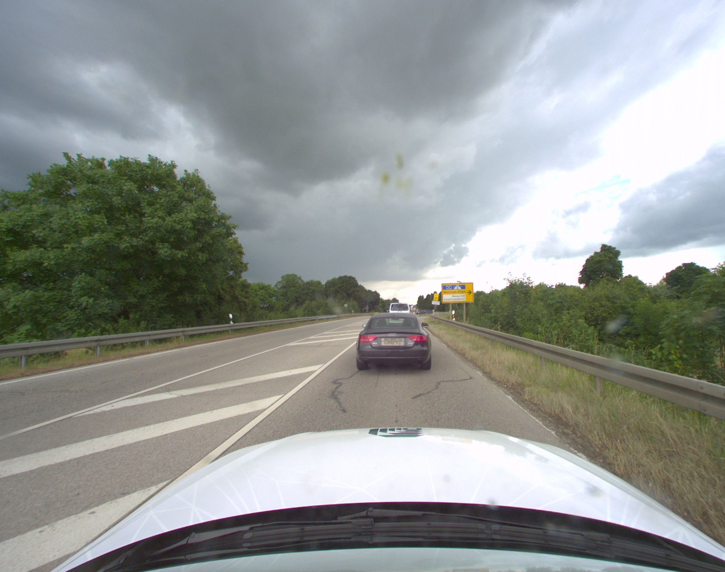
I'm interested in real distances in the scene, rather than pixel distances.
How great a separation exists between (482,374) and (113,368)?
373 inches

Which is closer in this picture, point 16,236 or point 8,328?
point 8,328

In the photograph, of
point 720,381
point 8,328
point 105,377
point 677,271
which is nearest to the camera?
point 720,381

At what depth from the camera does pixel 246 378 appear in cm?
725

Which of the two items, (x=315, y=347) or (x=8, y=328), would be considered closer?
(x=315, y=347)

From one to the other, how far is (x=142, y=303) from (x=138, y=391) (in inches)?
445

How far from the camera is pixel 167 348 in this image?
1315 centimetres

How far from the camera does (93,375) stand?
8125 mm

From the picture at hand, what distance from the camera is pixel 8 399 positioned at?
6138 mm

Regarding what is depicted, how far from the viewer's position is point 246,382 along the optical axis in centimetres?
688

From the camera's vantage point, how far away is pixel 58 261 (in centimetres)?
1351

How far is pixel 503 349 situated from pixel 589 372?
15.4ft

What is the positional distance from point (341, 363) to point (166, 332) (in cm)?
879

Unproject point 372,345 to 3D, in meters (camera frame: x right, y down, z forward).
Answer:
(0.24, 1.30, 7.07)

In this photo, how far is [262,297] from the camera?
80.2 meters

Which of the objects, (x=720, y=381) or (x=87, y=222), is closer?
(x=720, y=381)

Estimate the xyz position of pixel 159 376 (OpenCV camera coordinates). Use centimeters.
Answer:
(-467, 210, 791)

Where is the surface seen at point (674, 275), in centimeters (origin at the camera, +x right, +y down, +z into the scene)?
(5796, -201, 5562)

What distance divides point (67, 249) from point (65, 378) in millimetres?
10492

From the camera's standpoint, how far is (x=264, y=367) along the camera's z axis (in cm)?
863

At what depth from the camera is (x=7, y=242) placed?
57.0 ft

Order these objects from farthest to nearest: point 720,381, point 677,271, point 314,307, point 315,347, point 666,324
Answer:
point 677,271 → point 314,307 → point 315,347 → point 666,324 → point 720,381

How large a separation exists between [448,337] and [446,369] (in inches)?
257
